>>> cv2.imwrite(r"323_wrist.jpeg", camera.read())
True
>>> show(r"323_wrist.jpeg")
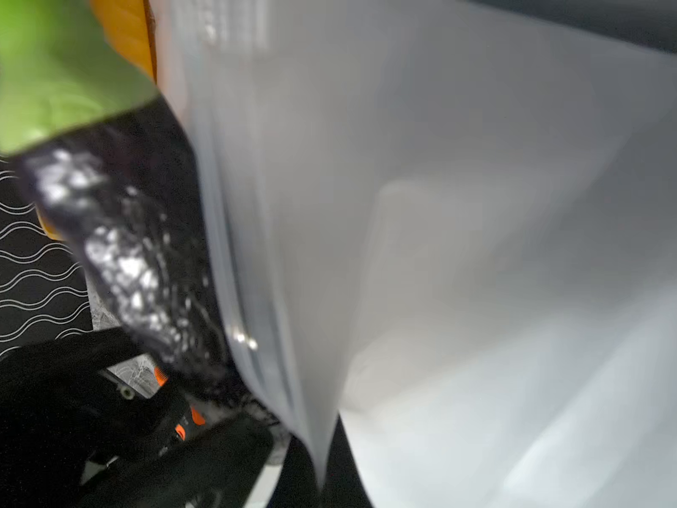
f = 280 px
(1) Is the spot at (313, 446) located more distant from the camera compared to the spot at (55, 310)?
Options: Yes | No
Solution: No
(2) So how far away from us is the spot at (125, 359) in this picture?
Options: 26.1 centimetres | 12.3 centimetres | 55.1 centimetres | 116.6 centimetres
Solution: 12.3 centimetres
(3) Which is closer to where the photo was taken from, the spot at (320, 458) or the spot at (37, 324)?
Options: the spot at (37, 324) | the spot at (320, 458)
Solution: the spot at (320, 458)
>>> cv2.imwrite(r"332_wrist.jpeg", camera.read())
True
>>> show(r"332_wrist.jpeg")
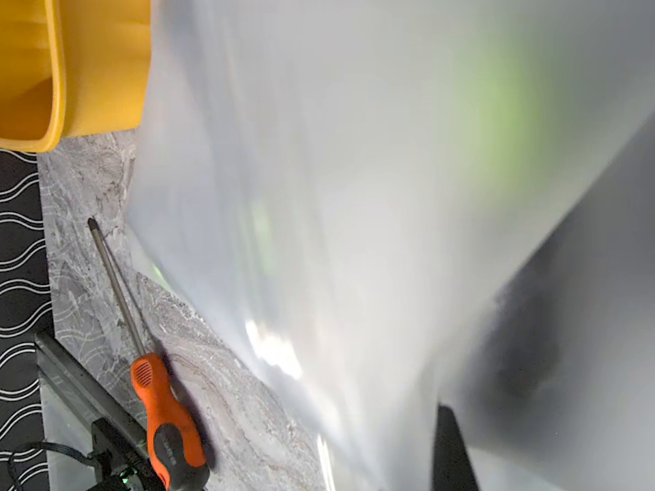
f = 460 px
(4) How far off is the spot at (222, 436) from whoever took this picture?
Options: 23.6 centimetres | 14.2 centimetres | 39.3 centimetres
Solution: 39.3 centimetres
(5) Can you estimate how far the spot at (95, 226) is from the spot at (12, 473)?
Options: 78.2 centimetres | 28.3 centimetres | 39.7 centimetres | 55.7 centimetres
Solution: 39.7 centimetres
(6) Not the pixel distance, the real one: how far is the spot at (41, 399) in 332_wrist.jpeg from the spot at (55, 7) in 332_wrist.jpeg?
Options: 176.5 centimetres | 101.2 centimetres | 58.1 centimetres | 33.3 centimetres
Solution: 58.1 centimetres
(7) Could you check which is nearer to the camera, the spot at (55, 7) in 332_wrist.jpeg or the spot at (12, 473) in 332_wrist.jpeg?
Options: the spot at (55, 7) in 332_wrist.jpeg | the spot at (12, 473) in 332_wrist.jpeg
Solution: the spot at (55, 7) in 332_wrist.jpeg
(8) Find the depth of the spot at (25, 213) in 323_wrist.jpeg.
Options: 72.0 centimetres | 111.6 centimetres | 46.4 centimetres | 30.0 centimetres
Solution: 46.4 centimetres
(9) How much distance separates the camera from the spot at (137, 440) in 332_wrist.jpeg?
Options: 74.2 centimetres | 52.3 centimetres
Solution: 52.3 centimetres
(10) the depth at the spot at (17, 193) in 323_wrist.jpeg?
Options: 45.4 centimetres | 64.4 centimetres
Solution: 45.4 centimetres
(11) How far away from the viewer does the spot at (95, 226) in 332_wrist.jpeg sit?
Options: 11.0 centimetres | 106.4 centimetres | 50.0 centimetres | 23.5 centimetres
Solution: 50.0 centimetres
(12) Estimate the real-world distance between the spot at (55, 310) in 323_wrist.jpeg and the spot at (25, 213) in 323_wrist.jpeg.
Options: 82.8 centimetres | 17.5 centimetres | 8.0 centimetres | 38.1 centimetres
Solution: 17.5 centimetres
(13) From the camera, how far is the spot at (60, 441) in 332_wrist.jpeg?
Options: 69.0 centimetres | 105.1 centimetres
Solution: 69.0 centimetres
